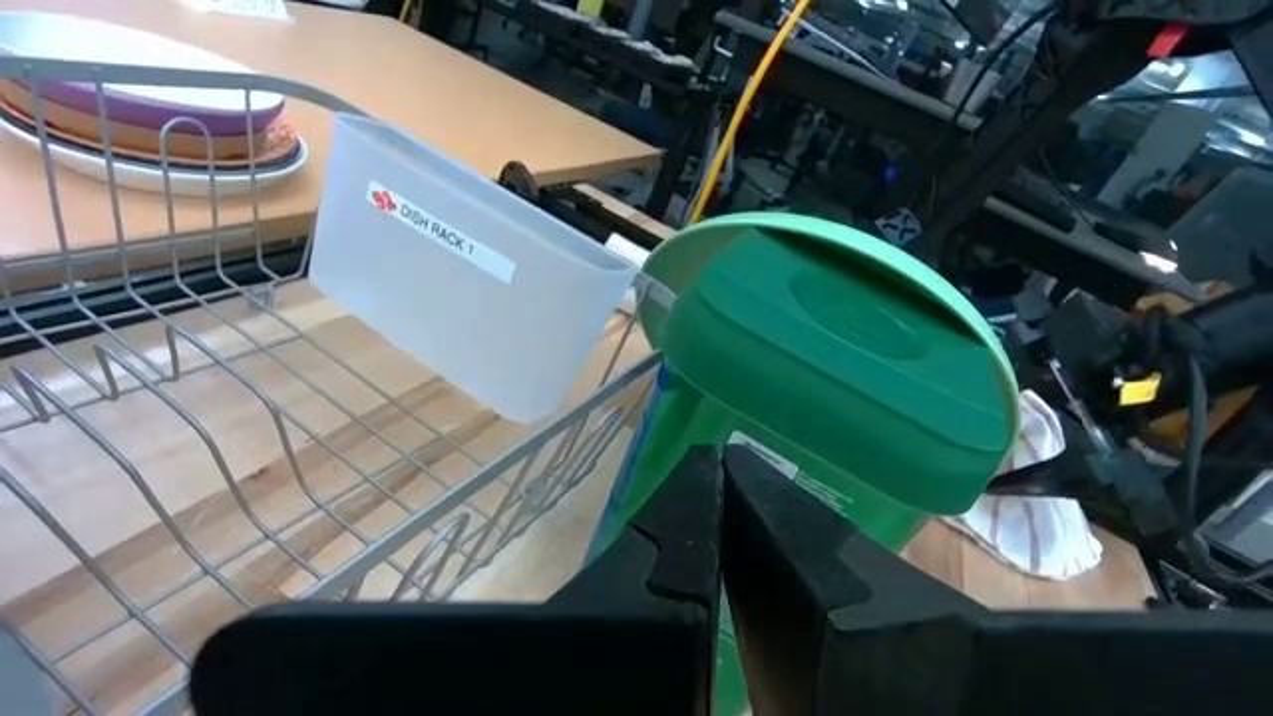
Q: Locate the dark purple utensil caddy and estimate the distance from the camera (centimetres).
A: no dark purple utensil caddy in view
